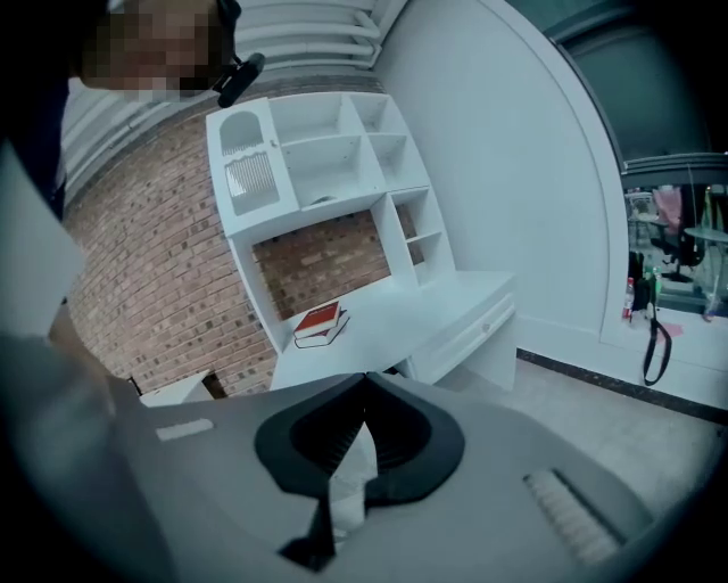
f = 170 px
How far away from the viewer does the spot at (471, 183) sit? No need to be exact. Use a full sentence.
In this image, the depth of the spot at (471, 183) is roughly 83 cm.
How far away from the viewer does the spot at (430, 285) sit? No need to be exact. Use a full sentence.
In this image, the depth of the spot at (430, 285) is roughly 86 cm.
How far away from the viewer does the spot at (514, 302) sit? No need to be exact. Use a full sentence.
In this image, the depth of the spot at (514, 302) is roughly 62 cm.
How far away from the viewer does the spot at (331, 244) sit? No need to be exact. Use a full sentence.
In this image, the depth of the spot at (331, 244) is roughly 97 cm.
